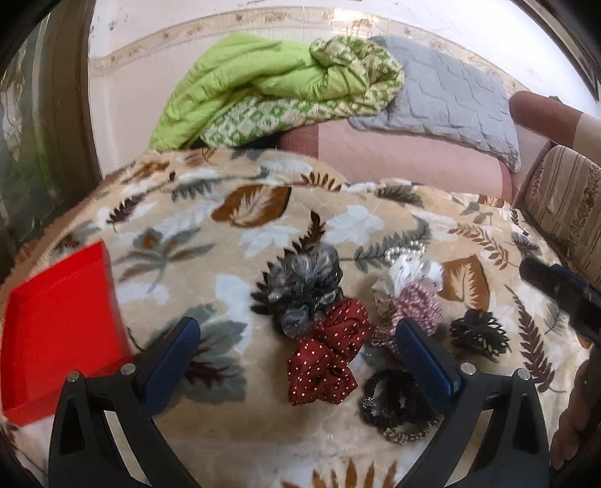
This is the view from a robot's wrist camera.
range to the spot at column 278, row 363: 20.0 cm
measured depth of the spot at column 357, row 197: 42.8 cm
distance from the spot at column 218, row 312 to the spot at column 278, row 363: 8.8 cm
